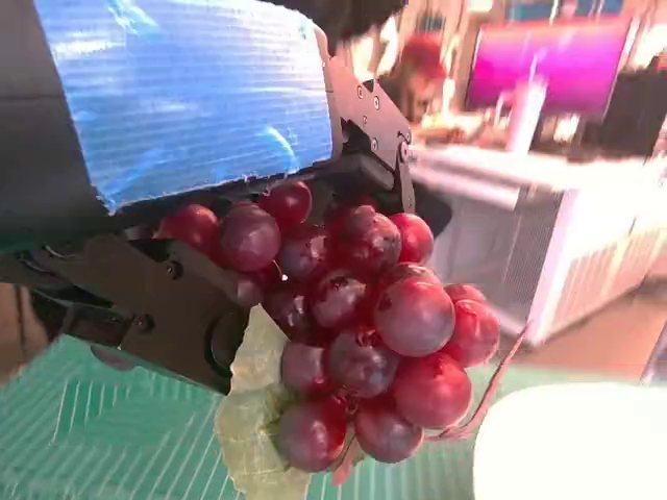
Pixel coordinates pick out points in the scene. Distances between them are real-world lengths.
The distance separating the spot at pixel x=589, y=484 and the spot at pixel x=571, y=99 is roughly 90.0 inches.
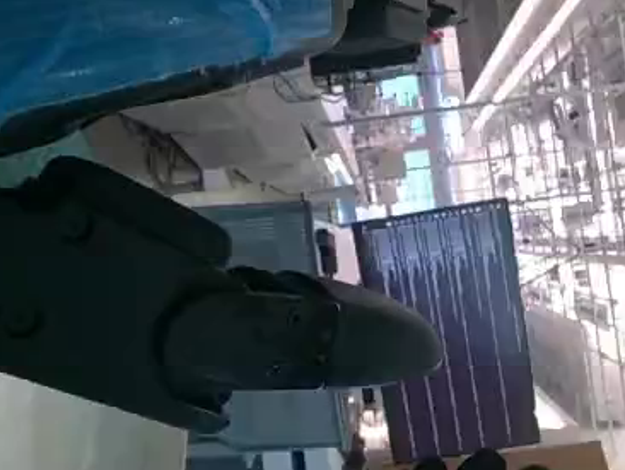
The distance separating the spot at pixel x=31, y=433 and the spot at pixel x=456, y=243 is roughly 56.8 inches.
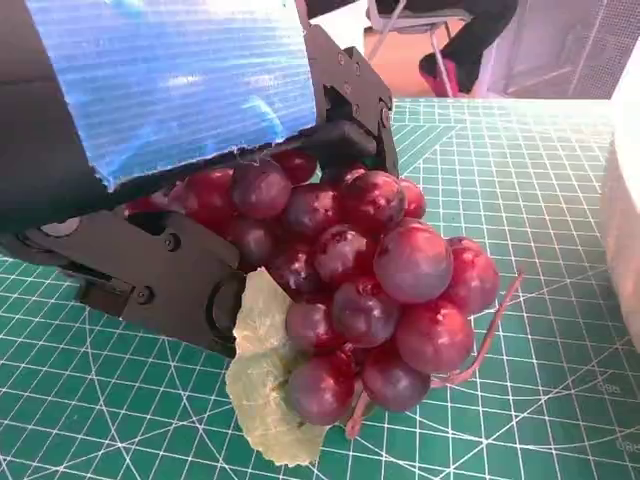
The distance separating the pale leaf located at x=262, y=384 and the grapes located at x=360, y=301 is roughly 1.3 inches.
